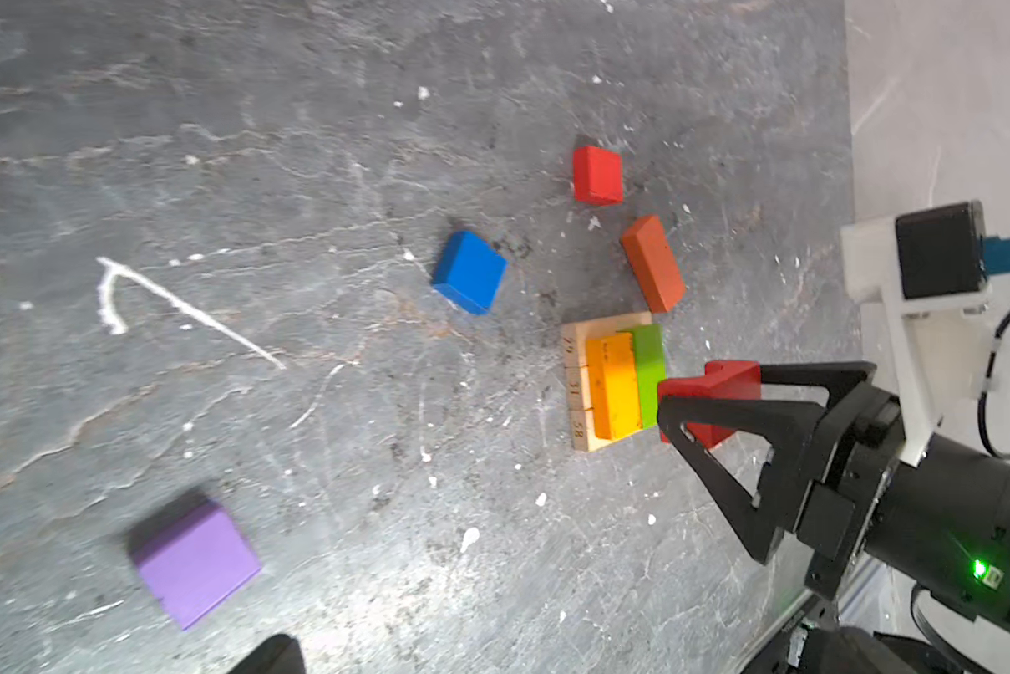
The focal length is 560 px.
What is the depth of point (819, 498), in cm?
21.8
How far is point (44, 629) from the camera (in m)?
0.184
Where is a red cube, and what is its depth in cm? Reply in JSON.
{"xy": [598, 165], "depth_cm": 35.3}
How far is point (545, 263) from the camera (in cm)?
34.1
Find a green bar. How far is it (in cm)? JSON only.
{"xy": [648, 336], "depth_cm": 36.4}
